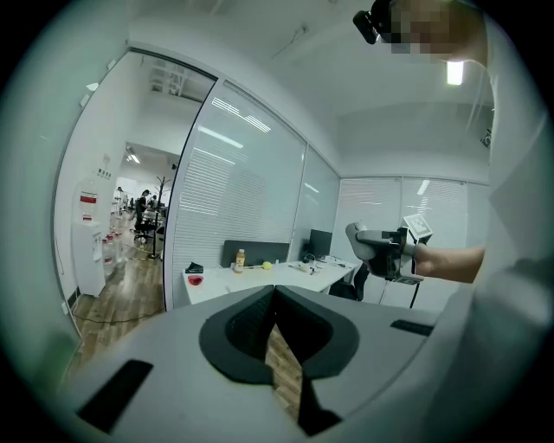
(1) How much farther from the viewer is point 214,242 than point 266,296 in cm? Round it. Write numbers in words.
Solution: Eighty centimetres.
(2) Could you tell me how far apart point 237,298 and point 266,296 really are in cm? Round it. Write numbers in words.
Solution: Two centimetres.
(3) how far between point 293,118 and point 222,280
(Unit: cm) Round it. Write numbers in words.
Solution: One hundred seventy-nine centimetres.
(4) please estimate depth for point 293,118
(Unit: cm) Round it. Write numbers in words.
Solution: One hundred thirty centimetres.
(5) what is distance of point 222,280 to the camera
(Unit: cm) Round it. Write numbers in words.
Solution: Seventy-seven centimetres.
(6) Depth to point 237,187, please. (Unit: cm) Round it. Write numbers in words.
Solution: Ninety-eight centimetres.
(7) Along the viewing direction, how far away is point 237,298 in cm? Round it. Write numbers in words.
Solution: Eight centimetres.
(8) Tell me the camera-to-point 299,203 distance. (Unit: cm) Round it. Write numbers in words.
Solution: One hundred fifty centimetres.
